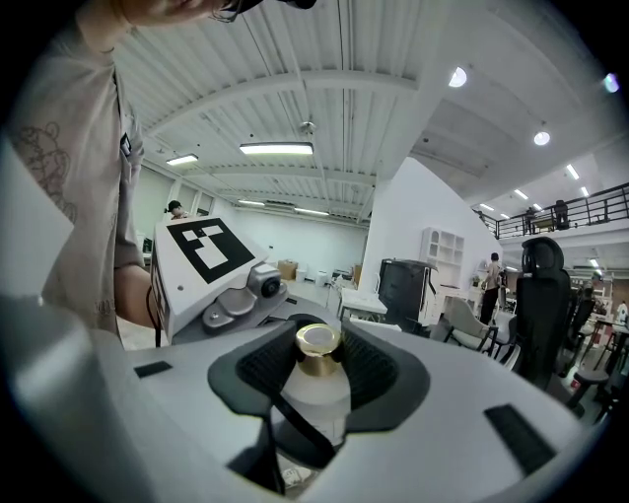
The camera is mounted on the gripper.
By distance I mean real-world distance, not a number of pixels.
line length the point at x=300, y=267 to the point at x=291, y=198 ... 2.672m
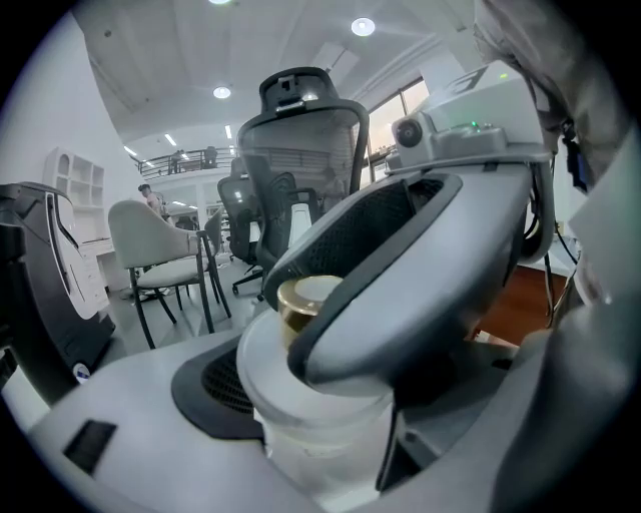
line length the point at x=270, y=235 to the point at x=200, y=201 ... 5.679m
